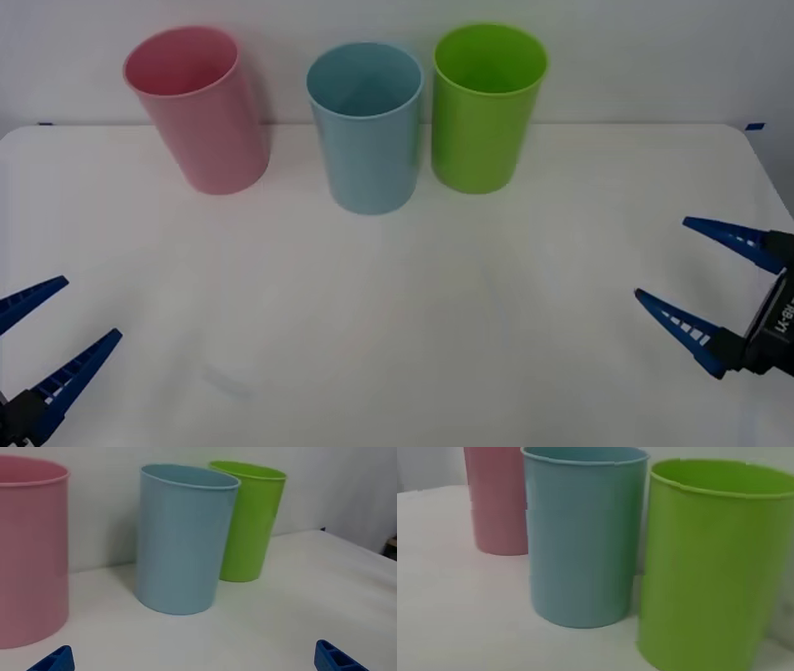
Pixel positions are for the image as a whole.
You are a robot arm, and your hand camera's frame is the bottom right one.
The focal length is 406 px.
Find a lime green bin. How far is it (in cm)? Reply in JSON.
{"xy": [717, 571], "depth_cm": 39.4}
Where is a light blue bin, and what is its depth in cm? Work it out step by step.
Location: (583, 535)
Endpoints: (527, 534), (639, 534)
Size in the image = 639 - 527 = 112 px
True size ~ 14.8 cm
Depth = focal length * true size / size in the image = 406 * 14.8 / 112 = 53.6 cm
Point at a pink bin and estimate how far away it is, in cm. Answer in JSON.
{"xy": [502, 488], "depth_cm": 69.2}
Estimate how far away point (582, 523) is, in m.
0.48
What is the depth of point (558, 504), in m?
0.47
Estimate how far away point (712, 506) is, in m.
0.36
